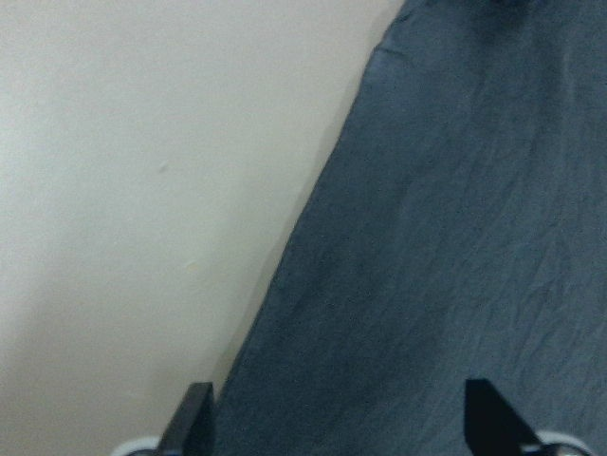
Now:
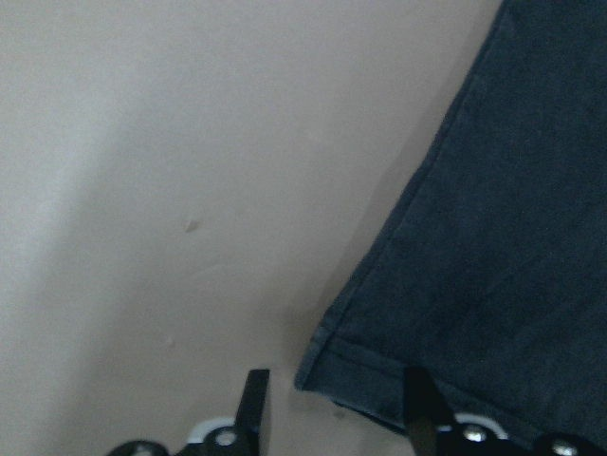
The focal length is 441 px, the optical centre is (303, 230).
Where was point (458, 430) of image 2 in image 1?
on the gripper
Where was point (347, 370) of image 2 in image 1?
out of view
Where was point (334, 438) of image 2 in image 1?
out of view
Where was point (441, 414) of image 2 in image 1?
on the gripper
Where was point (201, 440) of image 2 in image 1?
on the gripper
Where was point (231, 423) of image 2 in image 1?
on the gripper
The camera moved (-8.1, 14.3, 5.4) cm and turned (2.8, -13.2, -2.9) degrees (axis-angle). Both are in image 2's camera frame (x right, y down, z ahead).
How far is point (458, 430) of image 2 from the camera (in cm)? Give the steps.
Same point in image 1: it moves with the camera, so can't triangulate
Depth ≈ 11.1 cm
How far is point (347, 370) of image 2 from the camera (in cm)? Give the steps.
Same point in image 1: out of view, so can't triangulate
Depth ≈ 17.4 cm
